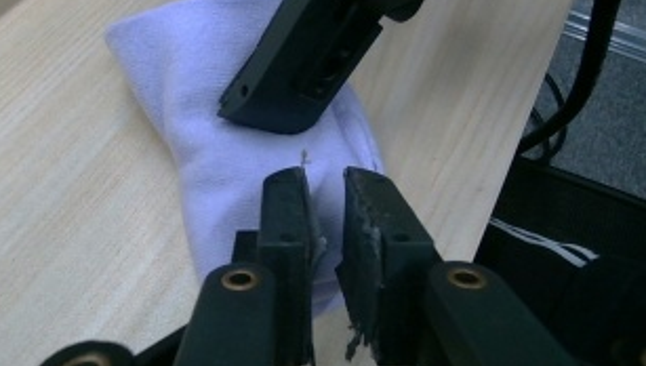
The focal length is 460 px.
The camera is separated from the spot at (480, 152) by 0.148 m.
In this image, the depth of the spot at (144, 245) is roughly 0.122 m.
The spot at (169, 320) sits 0.114 m from the camera.
The straight-line distance between the spot at (144, 245) and the spot at (89, 66) is 0.069 m.
The z-distance from the camera to the spot at (623, 32) is 1.054 m.
